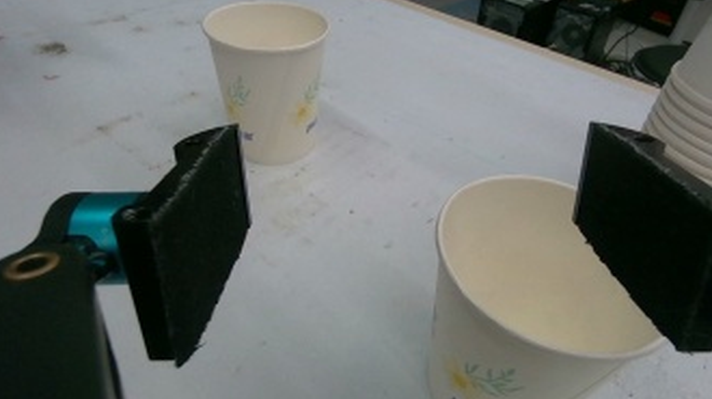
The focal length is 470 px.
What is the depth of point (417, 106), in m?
0.36
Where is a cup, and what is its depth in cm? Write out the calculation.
Pixel: (266, 35)
Edge pixels: (265, 3), (265, 162)
Apparent size = 162 - 3 = 159 px
Actual size: about 9.9 cm
Depth = focal length * actual size / apparent size = 470 * 9.9 / 159 = 29.3 cm
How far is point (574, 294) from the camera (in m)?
0.17
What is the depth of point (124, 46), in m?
0.41
